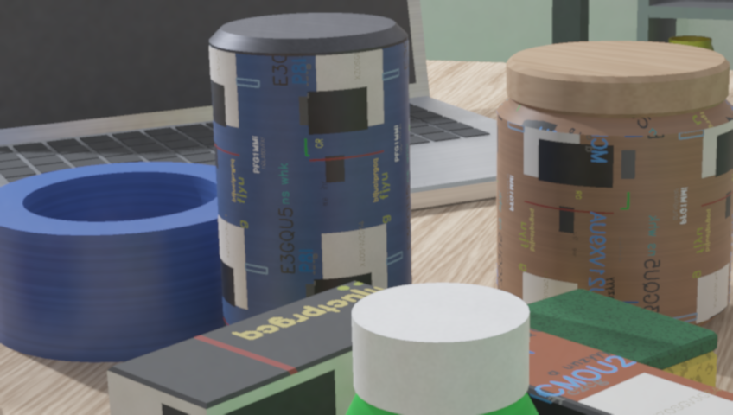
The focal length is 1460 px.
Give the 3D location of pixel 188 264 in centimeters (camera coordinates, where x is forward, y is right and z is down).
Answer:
(52.6, -6.4, 2.0)

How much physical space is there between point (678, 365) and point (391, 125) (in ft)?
0.391

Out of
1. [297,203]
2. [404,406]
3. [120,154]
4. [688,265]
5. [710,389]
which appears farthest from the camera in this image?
[120,154]

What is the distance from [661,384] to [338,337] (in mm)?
70

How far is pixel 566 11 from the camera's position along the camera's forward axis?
3.010m

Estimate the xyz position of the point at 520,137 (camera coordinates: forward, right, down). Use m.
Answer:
(0.529, 0.056, -0.026)

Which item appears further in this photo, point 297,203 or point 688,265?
point 688,265

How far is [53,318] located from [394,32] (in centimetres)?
16.5

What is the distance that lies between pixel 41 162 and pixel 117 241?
27.8 centimetres

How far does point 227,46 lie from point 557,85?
0.123m

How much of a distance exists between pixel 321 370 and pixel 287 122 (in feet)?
0.590

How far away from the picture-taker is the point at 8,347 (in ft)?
1.782

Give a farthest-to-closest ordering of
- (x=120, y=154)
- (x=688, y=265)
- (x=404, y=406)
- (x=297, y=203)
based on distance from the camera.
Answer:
(x=120, y=154)
(x=688, y=265)
(x=297, y=203)
(x=404, y=406)

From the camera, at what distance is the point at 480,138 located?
2.656 feet

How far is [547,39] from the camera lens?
378.7 centimetres

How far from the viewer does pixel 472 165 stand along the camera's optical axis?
2.461 feet

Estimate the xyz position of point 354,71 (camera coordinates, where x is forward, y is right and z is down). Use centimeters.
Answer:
(45.8, -0.4, -4.3)

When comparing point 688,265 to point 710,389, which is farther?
point 688,265

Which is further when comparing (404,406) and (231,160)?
(231,160)

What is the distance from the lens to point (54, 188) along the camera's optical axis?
589 mm

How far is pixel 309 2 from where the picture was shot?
897 millimetres

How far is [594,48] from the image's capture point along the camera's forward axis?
0.565m

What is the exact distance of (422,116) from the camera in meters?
0.867
